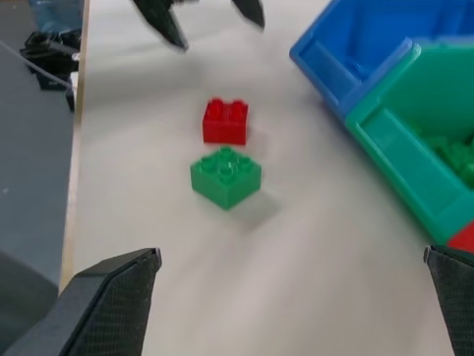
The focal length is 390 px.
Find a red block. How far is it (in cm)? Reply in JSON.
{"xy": [224, 126], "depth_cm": 28.7}
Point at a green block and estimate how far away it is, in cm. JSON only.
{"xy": [226, 175], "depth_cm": 24.4}
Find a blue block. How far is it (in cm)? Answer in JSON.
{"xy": [364, 31], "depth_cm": 34.8}
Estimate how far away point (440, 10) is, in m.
0.363
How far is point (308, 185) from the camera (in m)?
0.275
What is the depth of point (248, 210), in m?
0.255
